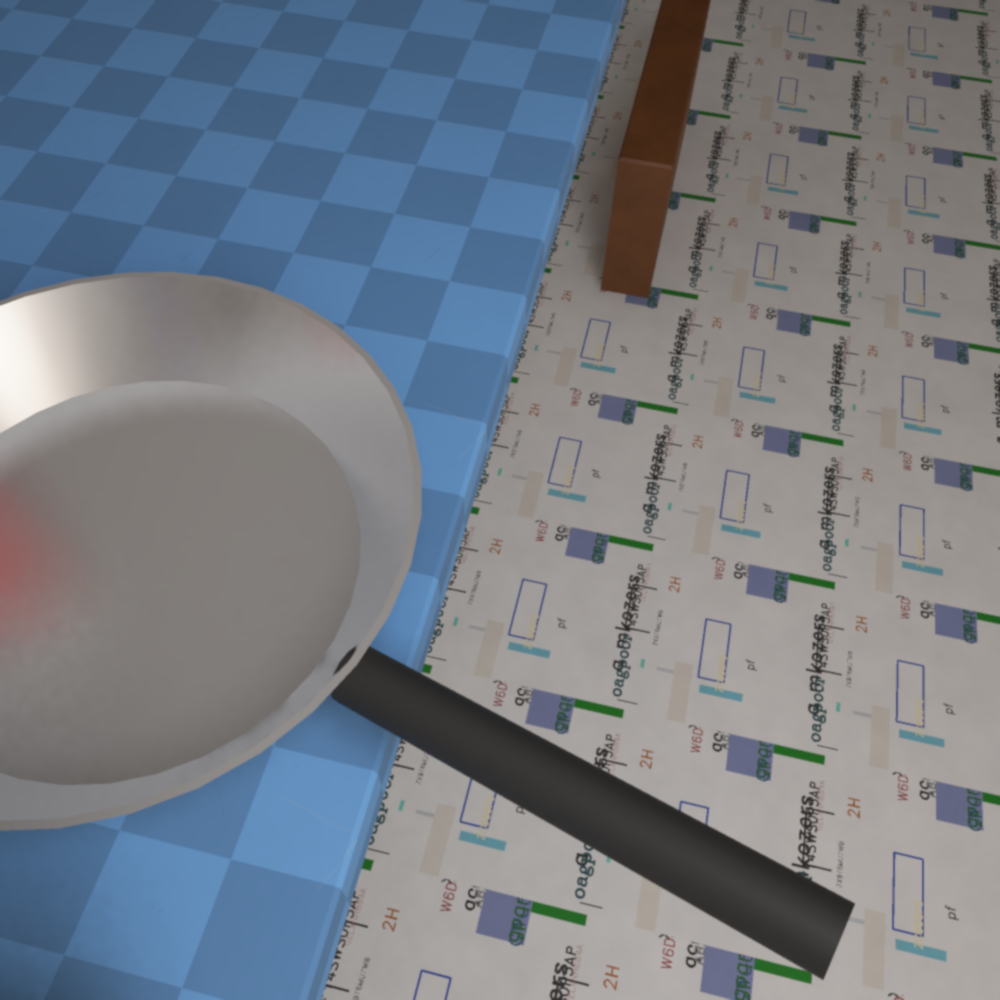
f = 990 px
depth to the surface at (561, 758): 0.30 meters
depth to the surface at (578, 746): 1.24 meters
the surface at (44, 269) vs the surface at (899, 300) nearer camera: the surface at (44, 269)
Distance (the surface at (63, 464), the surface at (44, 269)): 0.13 meters
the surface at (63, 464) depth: 0.43 meters
